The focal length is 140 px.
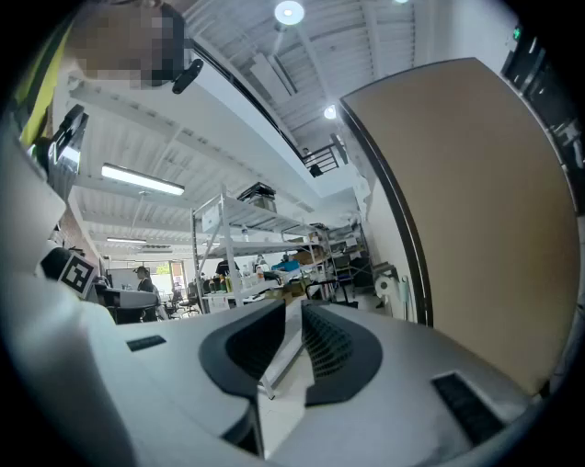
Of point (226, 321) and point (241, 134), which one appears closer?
point (226, 321)

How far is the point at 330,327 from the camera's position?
7.1 centimetres

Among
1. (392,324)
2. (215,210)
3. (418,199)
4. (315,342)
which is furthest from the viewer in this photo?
(215,210)

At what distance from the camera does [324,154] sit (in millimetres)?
3413

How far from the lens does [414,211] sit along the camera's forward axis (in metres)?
0.387

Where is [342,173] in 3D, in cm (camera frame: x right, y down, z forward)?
(122.2, -147.1, 312.1)

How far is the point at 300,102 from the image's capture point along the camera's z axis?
285.5cm

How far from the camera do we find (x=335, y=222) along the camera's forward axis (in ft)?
13.294

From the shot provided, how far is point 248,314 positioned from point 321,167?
12.571 ft

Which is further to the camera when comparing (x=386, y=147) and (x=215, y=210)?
(x=215, y=210)

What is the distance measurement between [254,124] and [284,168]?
83.6 cm

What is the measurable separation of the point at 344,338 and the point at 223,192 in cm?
139.7

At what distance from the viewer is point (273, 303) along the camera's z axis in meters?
0.098

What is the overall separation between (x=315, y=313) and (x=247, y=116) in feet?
6.237

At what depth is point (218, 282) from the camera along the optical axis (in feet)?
4.177

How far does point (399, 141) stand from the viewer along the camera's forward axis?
1.292 feet

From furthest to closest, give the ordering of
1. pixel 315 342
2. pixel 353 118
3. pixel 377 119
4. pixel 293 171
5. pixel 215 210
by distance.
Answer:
pixel 293 171 > pixel 215 210 > pixel 353 118 > pixel 377 119 > pixel 315 342

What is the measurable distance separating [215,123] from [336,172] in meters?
2.825

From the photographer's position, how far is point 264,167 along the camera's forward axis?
1957 millimetres

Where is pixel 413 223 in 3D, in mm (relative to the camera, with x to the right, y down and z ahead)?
(420, -33, 392)

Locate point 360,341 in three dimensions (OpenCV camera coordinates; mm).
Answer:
(32, 51, 52)

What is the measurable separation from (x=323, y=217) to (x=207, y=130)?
3578mm

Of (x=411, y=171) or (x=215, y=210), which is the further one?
(x=215, y=210)
